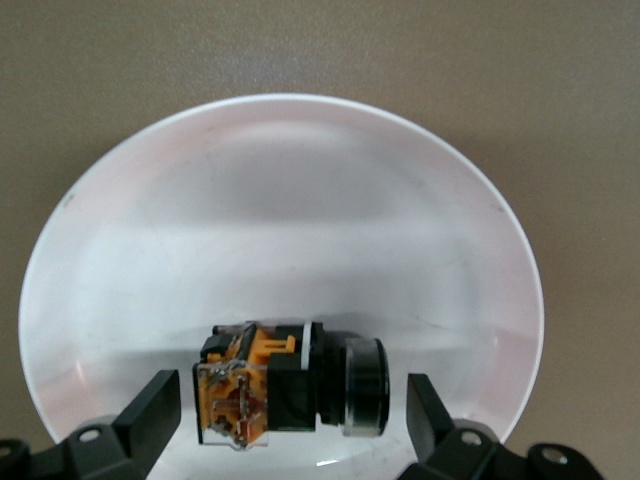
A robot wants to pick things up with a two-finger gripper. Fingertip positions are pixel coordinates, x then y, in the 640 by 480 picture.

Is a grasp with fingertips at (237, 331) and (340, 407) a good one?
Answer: No

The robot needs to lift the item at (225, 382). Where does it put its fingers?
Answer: [[183, 384], [404, 362]]

